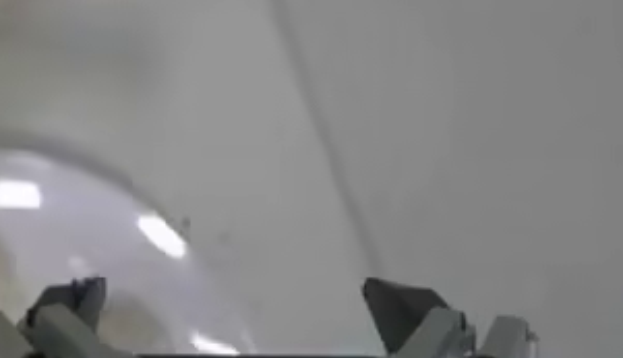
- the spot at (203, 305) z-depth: 40 centimeters
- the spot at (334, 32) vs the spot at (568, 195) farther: the spot at (334, 32)
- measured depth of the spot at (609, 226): 43 centimeters
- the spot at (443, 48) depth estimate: 50 centimeters
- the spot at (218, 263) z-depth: 42 centimeters
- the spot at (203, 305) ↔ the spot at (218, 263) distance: 3 centimeters
